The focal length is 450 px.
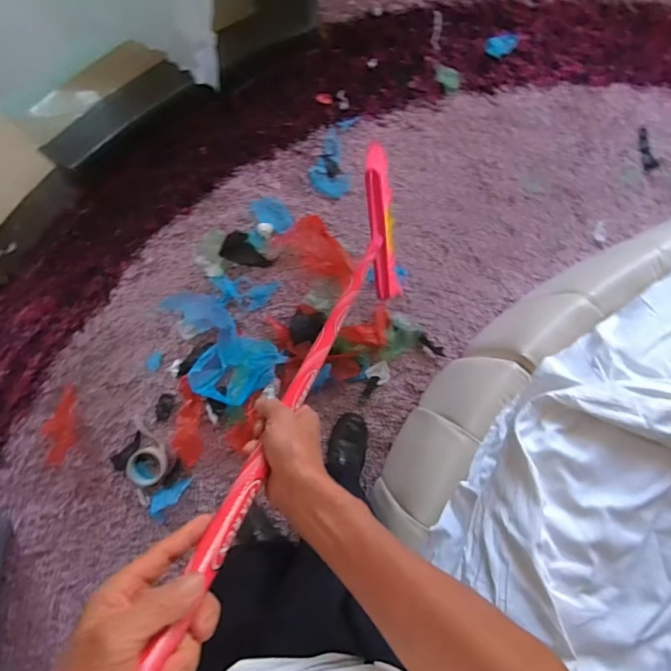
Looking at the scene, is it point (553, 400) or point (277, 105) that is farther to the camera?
point (277, 105)

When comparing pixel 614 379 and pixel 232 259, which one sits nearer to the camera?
pixel 614 379

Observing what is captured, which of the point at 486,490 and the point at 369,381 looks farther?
the point at 369,381

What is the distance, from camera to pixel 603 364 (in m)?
0.745

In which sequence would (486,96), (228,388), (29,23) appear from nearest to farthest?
(29,23)
(228,388)
(486,96)

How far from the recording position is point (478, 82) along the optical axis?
1.242 meters

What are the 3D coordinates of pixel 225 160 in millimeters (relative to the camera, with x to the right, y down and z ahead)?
(-290, -458, 1192)

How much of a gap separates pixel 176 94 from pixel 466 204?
0.786 meters

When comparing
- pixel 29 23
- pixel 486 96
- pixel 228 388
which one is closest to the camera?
pixel 29 23

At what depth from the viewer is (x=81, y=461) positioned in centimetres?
112.8

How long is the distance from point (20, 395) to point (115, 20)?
877 millimetres

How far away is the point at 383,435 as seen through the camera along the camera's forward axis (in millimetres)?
1177

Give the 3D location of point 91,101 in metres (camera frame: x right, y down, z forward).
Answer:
(-0.630, -0.602, 1.172)

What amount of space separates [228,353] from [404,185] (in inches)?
24.85

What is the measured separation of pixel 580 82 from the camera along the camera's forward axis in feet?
4.119

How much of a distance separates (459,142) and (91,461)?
1257 mm

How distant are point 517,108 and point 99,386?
4.333ft

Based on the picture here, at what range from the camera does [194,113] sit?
1.145m

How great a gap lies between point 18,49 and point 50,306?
2.105ft

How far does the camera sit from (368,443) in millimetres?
1176

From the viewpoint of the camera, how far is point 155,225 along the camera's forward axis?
1.168 meters

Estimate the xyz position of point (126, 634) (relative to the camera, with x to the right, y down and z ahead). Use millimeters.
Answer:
(-119, 170, 259)

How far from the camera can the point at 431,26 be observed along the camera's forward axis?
3.990 feet
